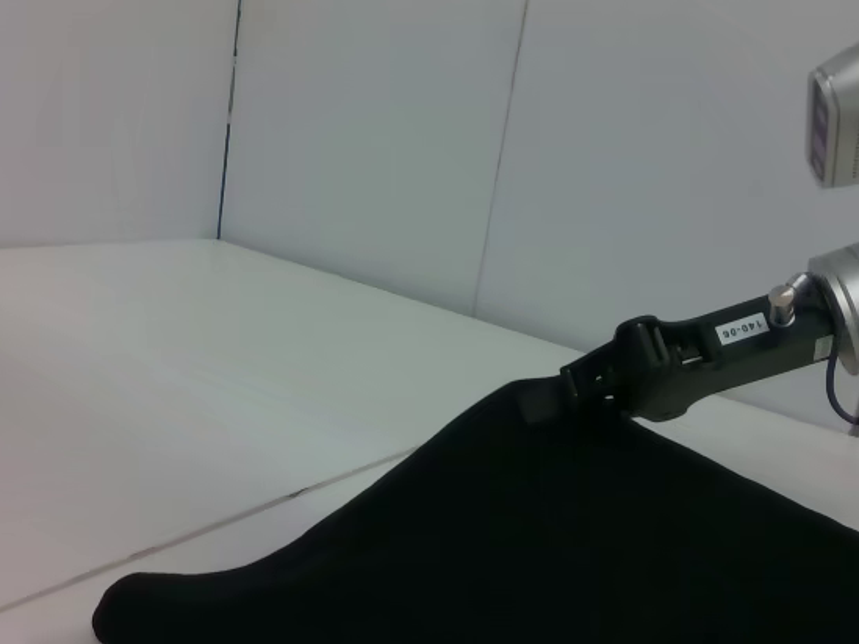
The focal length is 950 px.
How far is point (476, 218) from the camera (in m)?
0.991
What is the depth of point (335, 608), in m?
0.398
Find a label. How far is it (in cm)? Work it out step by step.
Location: (753, 325)
Edge pixels: (718, 337), (766, 322)
Apparent span = √((766 − 718)² + (337 − 322)²) = 50 px
Real span ≈ 2.5 cm
Depth = focal length × real span / apparent span = 950 × 2.5 / 50 = 47.5 cm
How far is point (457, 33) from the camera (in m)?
0.975
